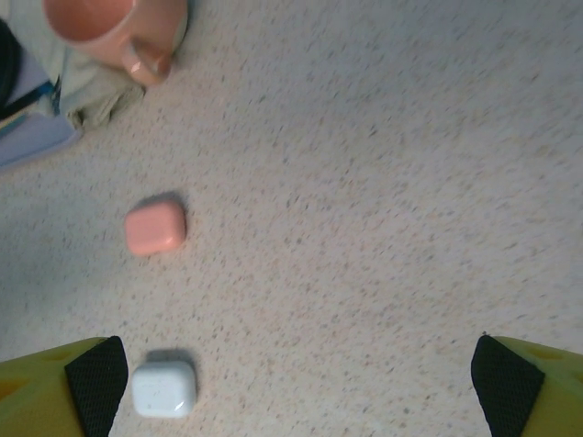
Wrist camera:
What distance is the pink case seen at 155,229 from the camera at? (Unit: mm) 311
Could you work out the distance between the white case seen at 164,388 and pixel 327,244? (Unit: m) 0.179
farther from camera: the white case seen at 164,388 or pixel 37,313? pixel 37,313
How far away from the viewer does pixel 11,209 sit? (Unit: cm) 40.7
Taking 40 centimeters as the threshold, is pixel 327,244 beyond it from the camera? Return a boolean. False
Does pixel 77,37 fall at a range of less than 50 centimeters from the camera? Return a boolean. True
